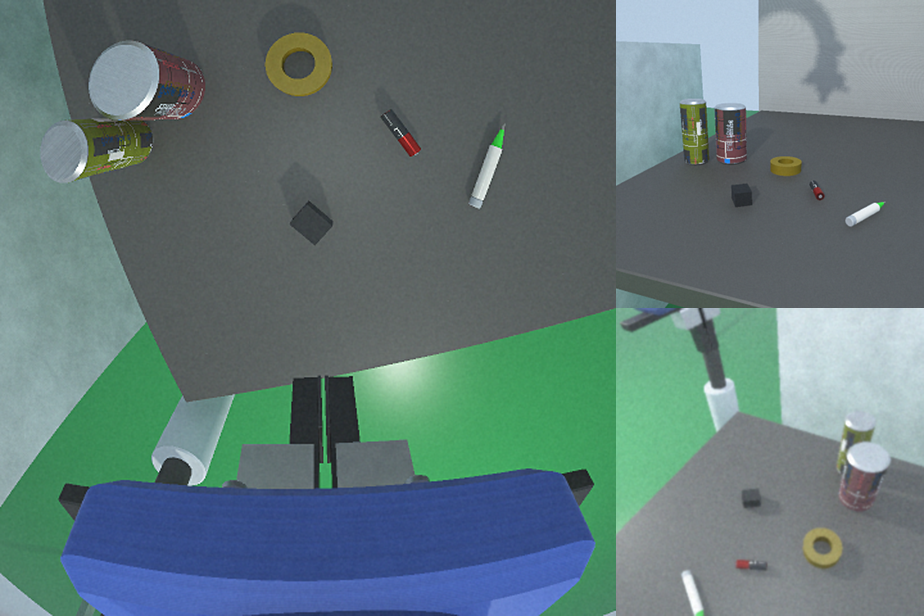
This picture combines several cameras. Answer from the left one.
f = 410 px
[request] the depth at the can at 144,84?
A: 5.1 inches B: 10.2 inches
[reply] B
[request] the depth at the block at 311,222?
A: 6.1 inches B: 9.8 inches C: 3.8 inches D: 15.7 inches
[reply] D
[request] the depth at the battery at 401,132?
A: 14.2 inches B: 24.1 inches
[reply] A
[request] the depth at the marker at 486,169?
A: 30.8 inches B: 21.1 inches C: 14.5 inches
[reply] C
[request] the depth at the point at 78,43?
A: 3.4 inches B: 13.6 inches C: 5.3 inches D: 8.5 inches
[reply] B
[request] the depth at the point at 487,147?
A: 25.0 inches B: 14.6 inches C: 42.9 inches
[reply] B
